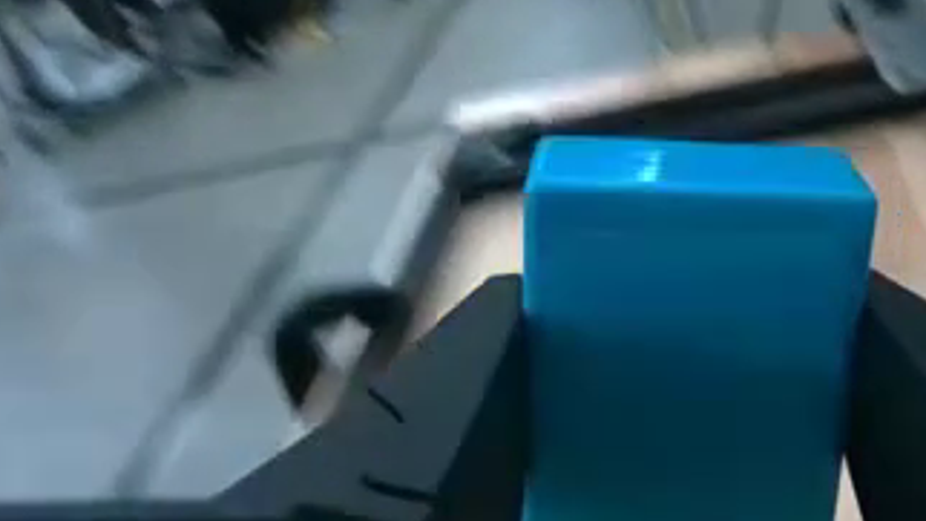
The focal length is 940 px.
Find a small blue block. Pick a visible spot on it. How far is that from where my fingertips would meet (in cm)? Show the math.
Where the fingertips would meet: at (693, 307), depth ≈ 11.0 cm
Small blue block: at (697, 246), depth ≈ 8.8 cm
Ahead = object depth - fingertip depth = 8.8 - 11.0 = -2.2 cm
Right of the fingertips ≈ -0.2 cm
Down from the fingertips ≈ -0.9 cm
Distance = √(ahead² + right² + down²) = √((-2.2)² + (-0.2)² + (-0.9)²) = 2.4 cm
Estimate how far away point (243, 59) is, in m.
4.188
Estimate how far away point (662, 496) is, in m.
0.095
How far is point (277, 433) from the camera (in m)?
1.839
